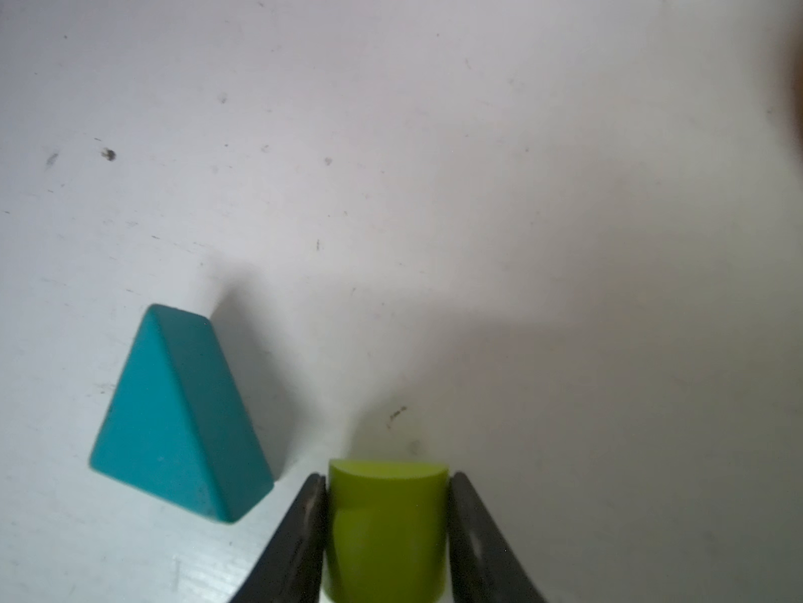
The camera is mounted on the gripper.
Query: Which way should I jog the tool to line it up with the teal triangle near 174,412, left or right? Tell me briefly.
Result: The answer is left.
